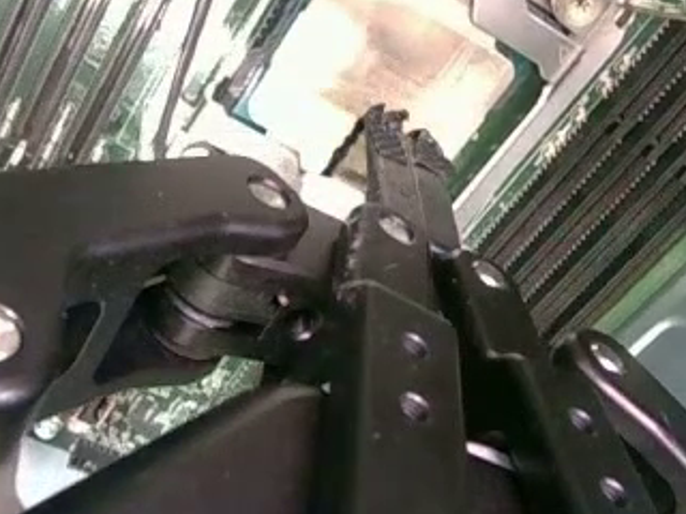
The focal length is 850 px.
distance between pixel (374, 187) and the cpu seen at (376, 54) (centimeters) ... 3.8
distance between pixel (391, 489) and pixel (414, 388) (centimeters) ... 1.6
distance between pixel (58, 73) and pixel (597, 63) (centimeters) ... 11.0
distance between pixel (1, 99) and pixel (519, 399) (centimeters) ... 12.9
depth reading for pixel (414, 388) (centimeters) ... 8.6
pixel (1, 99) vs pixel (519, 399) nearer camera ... pixel (519, 399)
